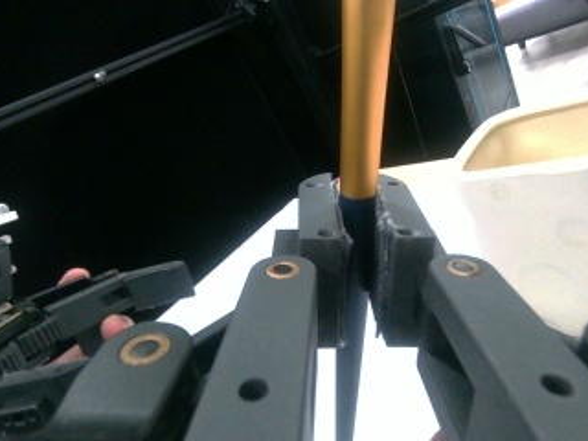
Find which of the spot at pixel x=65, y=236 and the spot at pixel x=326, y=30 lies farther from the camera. The spot at pixel x=326, y=30
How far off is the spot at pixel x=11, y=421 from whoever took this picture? 15.2 cm
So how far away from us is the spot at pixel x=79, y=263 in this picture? 108.3 cm
